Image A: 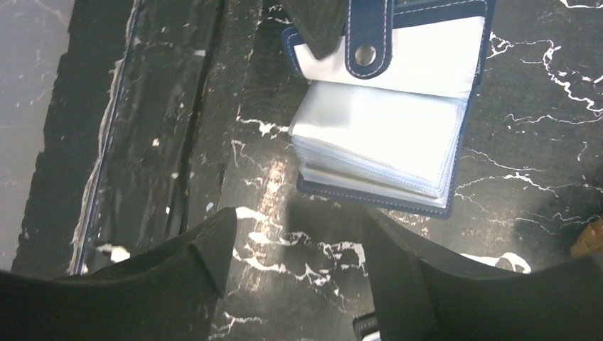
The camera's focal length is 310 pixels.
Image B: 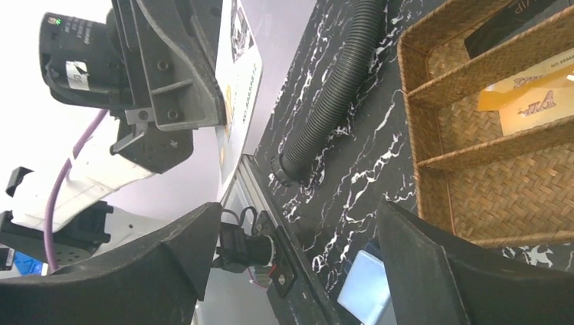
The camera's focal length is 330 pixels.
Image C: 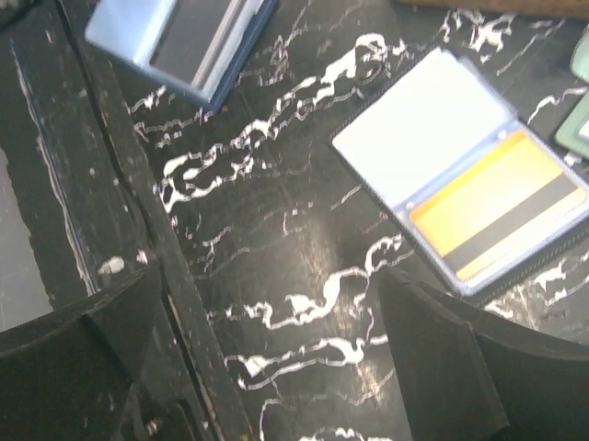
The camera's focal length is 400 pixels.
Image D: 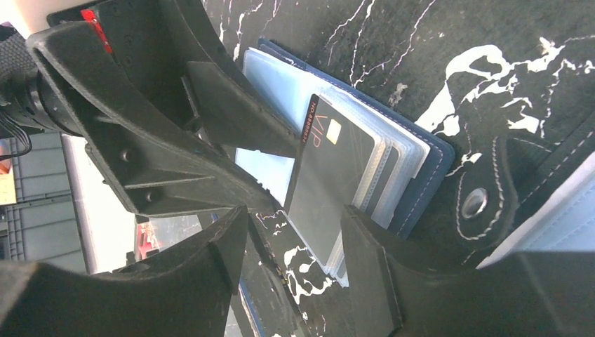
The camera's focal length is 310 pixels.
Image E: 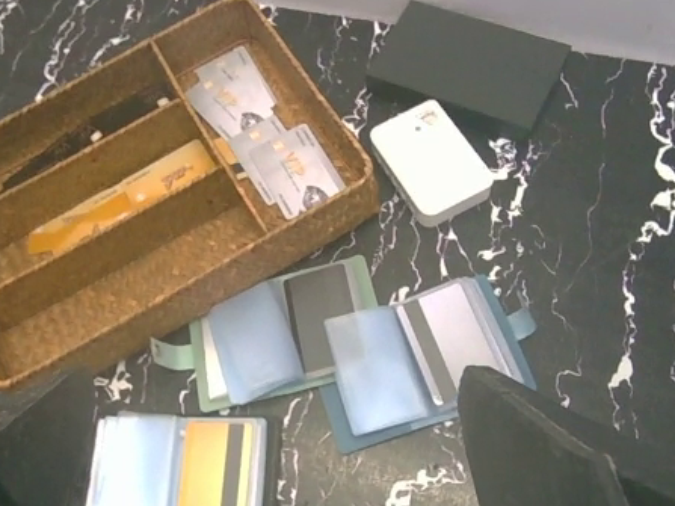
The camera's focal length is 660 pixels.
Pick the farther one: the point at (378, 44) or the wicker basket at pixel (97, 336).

The point at (378, 44).

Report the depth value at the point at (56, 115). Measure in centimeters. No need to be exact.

62 cm.

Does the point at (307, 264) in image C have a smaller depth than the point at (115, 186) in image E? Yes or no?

Yes.

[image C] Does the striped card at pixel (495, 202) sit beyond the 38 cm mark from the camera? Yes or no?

No.

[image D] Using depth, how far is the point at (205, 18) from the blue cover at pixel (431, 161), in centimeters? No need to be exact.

15 cm.

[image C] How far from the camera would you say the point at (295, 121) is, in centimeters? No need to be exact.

31 cm.

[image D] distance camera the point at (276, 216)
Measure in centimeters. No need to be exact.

25 cm.

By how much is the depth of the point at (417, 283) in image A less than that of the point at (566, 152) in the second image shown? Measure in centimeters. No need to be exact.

20 cm.

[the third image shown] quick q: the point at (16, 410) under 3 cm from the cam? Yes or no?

No.

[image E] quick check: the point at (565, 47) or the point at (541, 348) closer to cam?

The point at (541, 348).

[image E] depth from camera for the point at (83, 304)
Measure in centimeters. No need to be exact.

57 cm.

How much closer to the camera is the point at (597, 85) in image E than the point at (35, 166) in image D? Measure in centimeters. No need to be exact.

149 cm.

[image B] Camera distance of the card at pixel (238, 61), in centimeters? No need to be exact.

13 cm.

